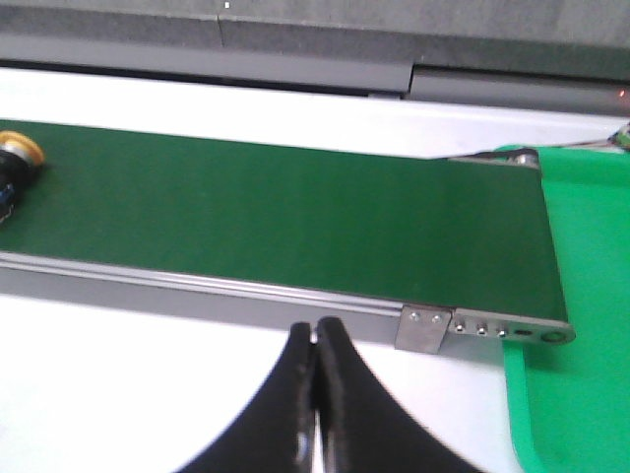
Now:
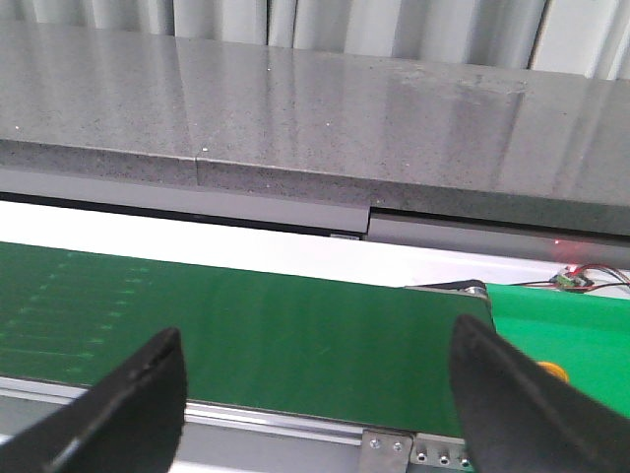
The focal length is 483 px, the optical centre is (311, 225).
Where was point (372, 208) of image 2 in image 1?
[416, 65]
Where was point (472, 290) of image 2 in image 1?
[522, 159]
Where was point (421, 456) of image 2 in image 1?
[460, 328]
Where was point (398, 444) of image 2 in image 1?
[437, 318]
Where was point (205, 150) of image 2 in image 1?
[227, 6]
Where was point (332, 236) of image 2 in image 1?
[370, 96]
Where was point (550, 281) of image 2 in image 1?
[609, 139]
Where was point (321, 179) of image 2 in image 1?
[358, 34]
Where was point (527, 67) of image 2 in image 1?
out of view
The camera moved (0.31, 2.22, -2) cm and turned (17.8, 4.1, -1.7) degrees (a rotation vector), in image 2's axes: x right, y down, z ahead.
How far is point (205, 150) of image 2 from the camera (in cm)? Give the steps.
Match in image 1: (227, 6)
Lens distortion: small
With the camera's turn undone = (227, 6) rotated by (-17.8, -4.1, 1.7) degrees = (203, 165)
Parallax in y = 165 - 150 = 15 px
Pixels from centre = 165 - 225 = -60 px
Depth = (focal length × move down - pixels from centre × move ahead) / parallax = (483 × 2.22 - (-60) × (-2)) / 15 = (1072.26 - 120) / 15 = 952.26 / 15 = 63.5 cm
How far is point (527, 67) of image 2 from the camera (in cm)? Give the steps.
Match in image 1: out of view, so can't triangulate
Depth ≈ 111.6 cm
